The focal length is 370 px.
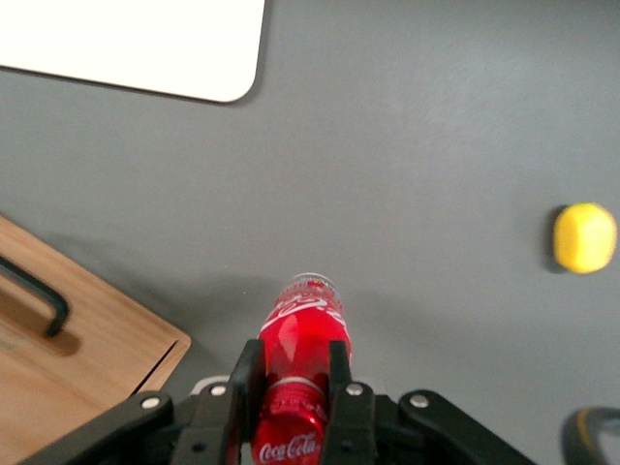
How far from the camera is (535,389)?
485 mm

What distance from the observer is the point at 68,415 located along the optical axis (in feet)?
0.849

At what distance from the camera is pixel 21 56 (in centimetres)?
39.5

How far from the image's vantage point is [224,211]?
432 mm

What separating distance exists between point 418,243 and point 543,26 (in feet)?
0.925

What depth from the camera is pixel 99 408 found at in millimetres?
280

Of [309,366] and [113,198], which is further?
[113,198]

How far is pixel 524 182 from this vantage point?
1.453ft

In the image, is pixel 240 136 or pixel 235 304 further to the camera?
pixel 235 304

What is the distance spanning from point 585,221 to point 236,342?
424mm

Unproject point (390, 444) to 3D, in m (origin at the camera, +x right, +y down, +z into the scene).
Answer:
(0.020, 0.056, 0.098)

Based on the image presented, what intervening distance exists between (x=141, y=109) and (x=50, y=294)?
218 mm

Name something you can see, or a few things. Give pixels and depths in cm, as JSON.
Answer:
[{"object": "bottle", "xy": [301, 334], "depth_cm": 17.8}, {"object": "tray", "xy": [144, 47], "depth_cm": 39.9}]

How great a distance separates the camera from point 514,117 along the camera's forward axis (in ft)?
1.414

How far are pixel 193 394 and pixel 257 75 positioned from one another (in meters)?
0.375

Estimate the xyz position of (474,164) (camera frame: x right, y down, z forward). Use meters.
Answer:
(0.187, -0.081, 0.437)

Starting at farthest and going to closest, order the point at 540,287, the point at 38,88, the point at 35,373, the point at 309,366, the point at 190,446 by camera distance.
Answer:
the point at 540,287
the point at 38,88
the point at 35,373
the point at 309,366
the point at 190,446

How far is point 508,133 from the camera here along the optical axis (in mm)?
433
